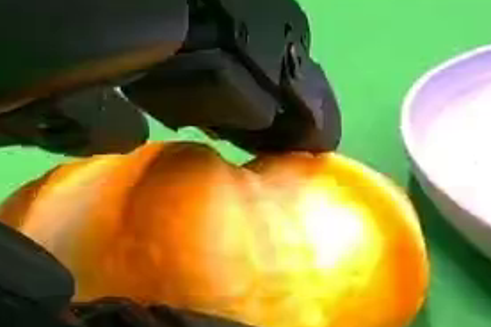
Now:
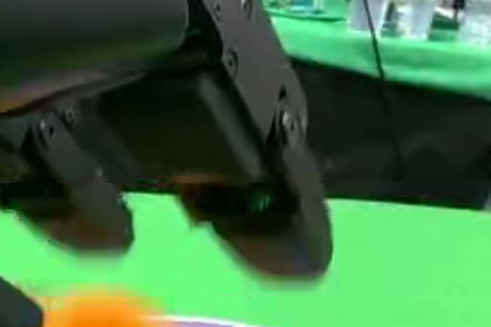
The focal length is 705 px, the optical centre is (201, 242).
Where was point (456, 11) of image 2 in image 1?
out of view
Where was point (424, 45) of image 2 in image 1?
out of view
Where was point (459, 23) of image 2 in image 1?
out of view
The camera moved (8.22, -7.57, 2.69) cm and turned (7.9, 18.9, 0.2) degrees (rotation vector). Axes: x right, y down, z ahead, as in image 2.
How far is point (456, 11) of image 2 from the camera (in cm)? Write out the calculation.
Match in image 1: out of view, so can't triangulate
Estimated depth: about 92.0 cm
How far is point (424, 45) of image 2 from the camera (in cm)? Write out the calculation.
Match in image 1: out of view, so can't triangulate
Estimated depth: about 84.5 cm
